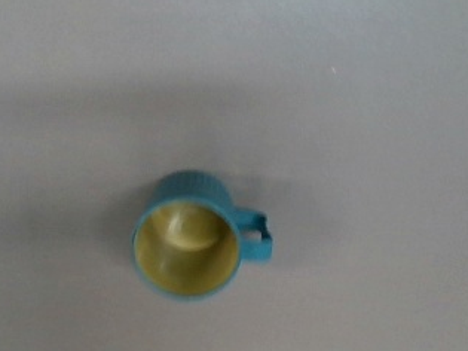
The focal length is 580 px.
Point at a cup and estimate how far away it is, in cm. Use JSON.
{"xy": [192, 240], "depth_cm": 51.9}
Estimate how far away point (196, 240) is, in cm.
51.8
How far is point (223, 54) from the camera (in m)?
0.471
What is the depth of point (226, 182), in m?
0.505
